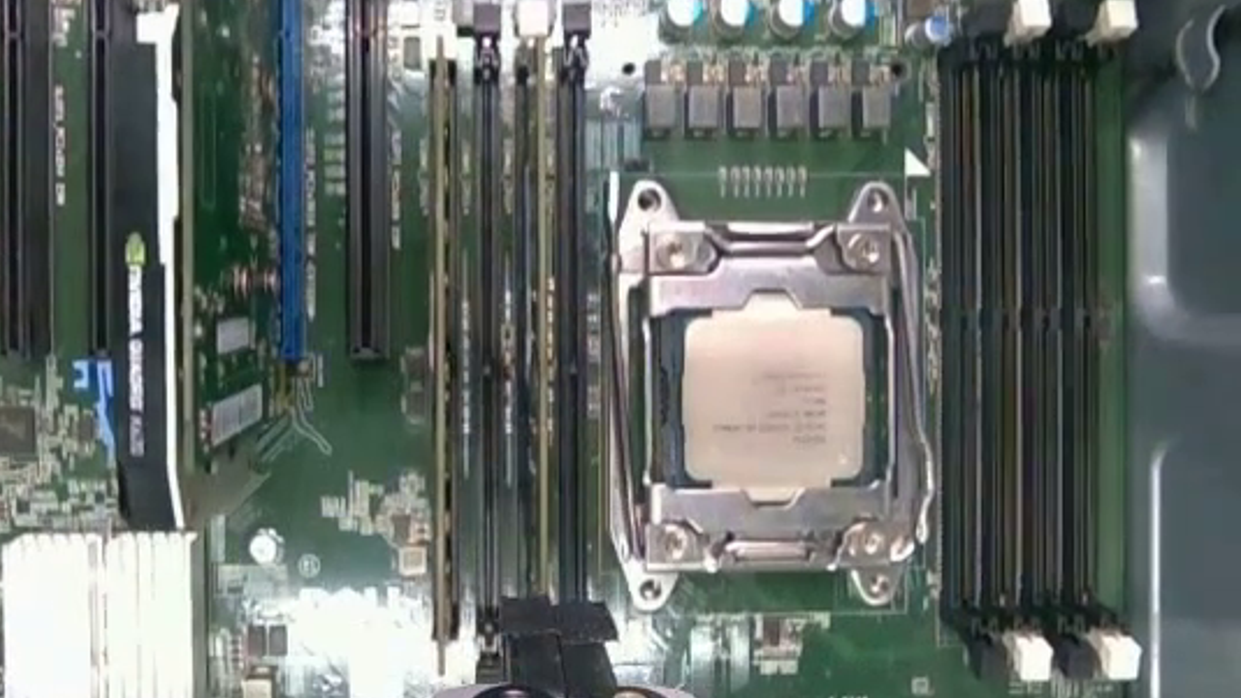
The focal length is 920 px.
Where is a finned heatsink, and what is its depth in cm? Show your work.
Location: (98, 613)
Endpoints: (3, 630), (193, 630)
Apparent span = 193 - 3 = 190 px
True span ~ 4.4 cm
Distance from the camera = focal length * true span / apparent span = 920 * 4.4 / 190 = 21.3 cm
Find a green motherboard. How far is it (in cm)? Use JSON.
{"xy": [337, 485], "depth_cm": 22.2}
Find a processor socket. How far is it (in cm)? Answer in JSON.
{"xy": [771, 393], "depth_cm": 21.6}
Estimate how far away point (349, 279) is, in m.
0.22
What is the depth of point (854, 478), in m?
0.22
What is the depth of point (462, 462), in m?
0.22
